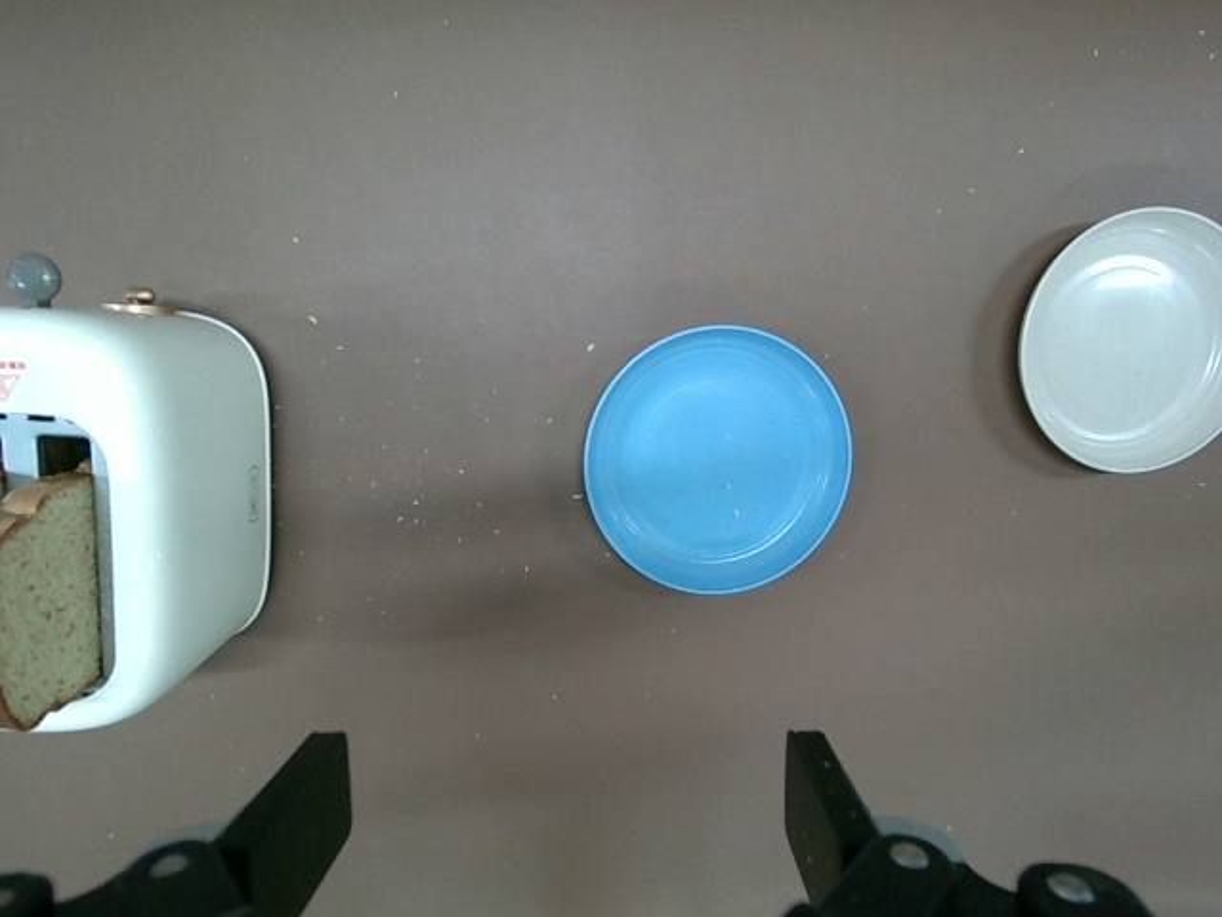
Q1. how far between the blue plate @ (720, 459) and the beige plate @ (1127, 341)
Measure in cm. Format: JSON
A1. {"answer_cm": 33.0}

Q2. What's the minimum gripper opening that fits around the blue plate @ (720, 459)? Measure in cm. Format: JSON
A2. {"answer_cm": 20.1}

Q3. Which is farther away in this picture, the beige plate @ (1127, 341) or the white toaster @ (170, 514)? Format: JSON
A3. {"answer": "beige plate"}

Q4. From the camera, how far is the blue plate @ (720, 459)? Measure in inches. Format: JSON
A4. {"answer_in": 21.9}

